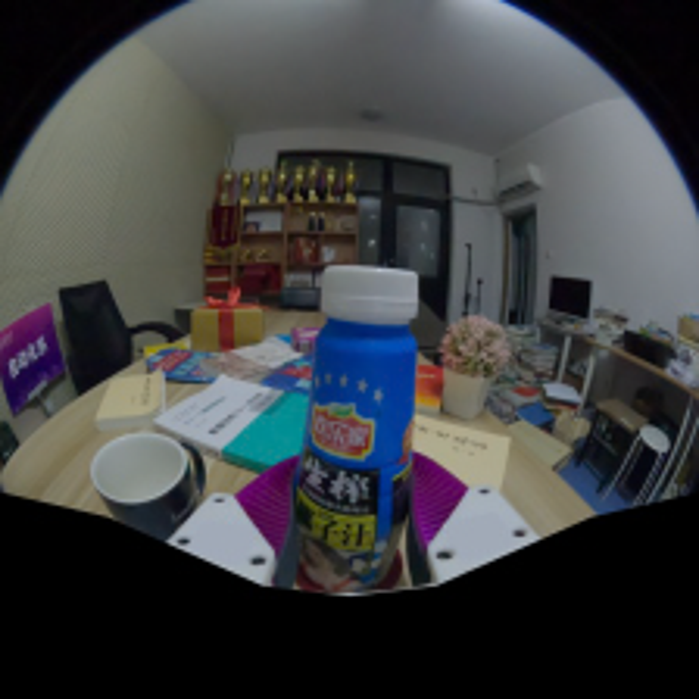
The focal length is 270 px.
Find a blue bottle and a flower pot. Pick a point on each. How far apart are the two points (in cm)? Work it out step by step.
Blue bottle: at (354, 482), depth ≈ 9.0 cm
Flower pot: at (463, 397), depth ≈ 41.6 cm
Difference across the image ≈ 18.6 cm
Depth difference = 41.6 - 9.0 = 32.6 cm
Straight-line distance = √(difference across the image² + depth difference²) = √(18.6² + 32.6²) = 37.5 cm
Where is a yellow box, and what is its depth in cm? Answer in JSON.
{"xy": [213, 329], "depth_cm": 65.8}
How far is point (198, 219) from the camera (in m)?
2.495
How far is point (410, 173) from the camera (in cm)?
309.3
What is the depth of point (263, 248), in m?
3.065
